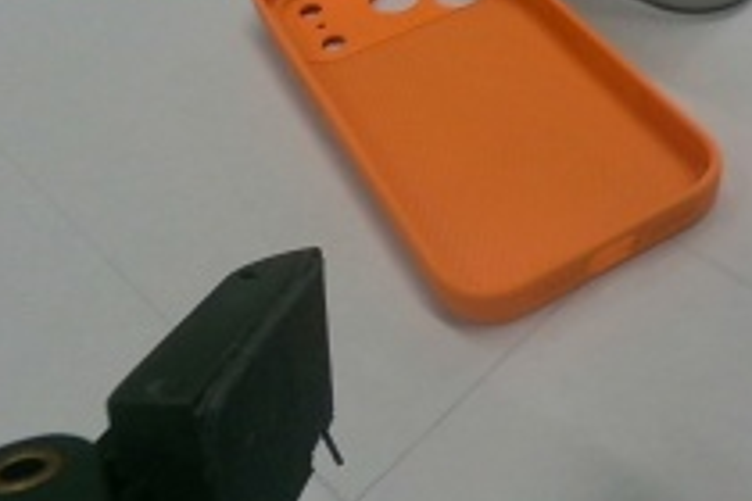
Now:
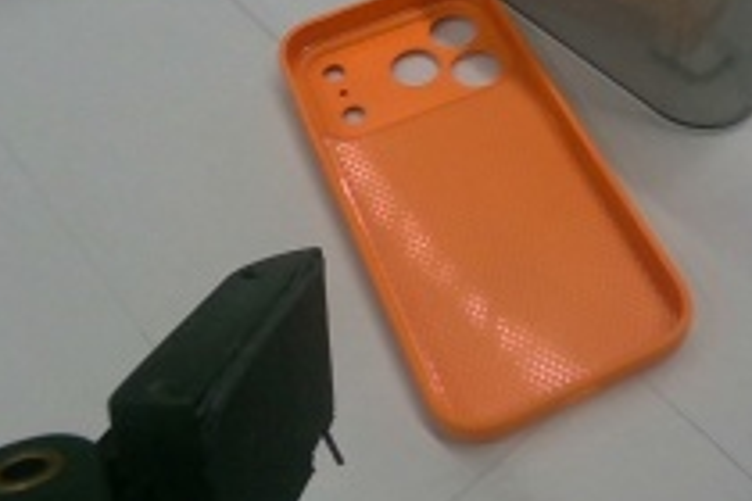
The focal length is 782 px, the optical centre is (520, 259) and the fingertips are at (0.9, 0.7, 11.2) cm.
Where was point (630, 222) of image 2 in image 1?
[643, 98]
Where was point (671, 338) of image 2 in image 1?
[700, 188]
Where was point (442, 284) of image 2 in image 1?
[442, 179]
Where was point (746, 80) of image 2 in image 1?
out of view
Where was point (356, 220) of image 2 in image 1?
[344, 131]
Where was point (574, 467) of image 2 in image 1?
[611, 332]
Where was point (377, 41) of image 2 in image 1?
out of view
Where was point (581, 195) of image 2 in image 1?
[583, 82]
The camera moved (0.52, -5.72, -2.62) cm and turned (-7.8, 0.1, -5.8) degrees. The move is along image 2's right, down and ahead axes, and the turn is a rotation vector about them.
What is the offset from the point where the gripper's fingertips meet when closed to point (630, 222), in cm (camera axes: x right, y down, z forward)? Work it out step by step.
In image 1: (643, 98)
Lens distortion: small
Without the rotation = (643, 98) rotated by (7.8, -0.1, 5.8) degrees = (668, -3)
Disparity in y = -3 - 222 = -225 px
Pixels from centre = -3 - 259 = -262 px
Depth = (focal length * move down - pixels from centre * move ahead) / disparity = (782 * (-5.72) - (-262) * (-2.62)) / (-225) = (-4473.04 - 686.44) / (-225) = -5159.48 / (-225) = 22.9 cm
Right of the camera = (x - centre x) * depth / focal length = (630 - 520) * 22.9 / 782 = 3.2 cm
Down from the camera = (y - centre y) * depth / focal length = (222 - 259) * 22.9 / 782 = -1.1 cm
From the fingertips = (right, down, depth) - fingertips = (3.2, -1.1, 22.9) - (0.9, 0.7, 11.2) = (2.3, -1.8, 11.7) cm
Between the fingers? no
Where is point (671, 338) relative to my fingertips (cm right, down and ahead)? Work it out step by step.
In image 1: (700, 188)
Lens distortion: small
Without the rotation = (700, 188) rotated by (7.8, -0.1, 5.8) degrees = (714, 98)
Disparity in y = 98 - 338 = -240 px
Pixels from centre = 98 - 259 = -161 px
Depth = (focal length * move down - pixels from centre * move ahead) / disparity = (782 * (-5.72) - (-161) * (-2.62)) / (-240) = (-4473.04 - 421.82) / (-240) = -4894.86 / (-240) = 20.4 cm
Right of the camera = (x - centre x) * depth / focal length = (671 - 520) * 20.4 / 782 = 3.9 cm
Down from the camera = (y - centre y) * depth / focal length = (338 - 259) * 20.4 / 782 = 2.1 cm
From the fingertips = (right, down, depth) - fingertips = (3.9, 2.1, 20.4) - (0.9, 0.7, 11.2) = (3.0, 1.4, 9.2) cm
Between the fingers? no
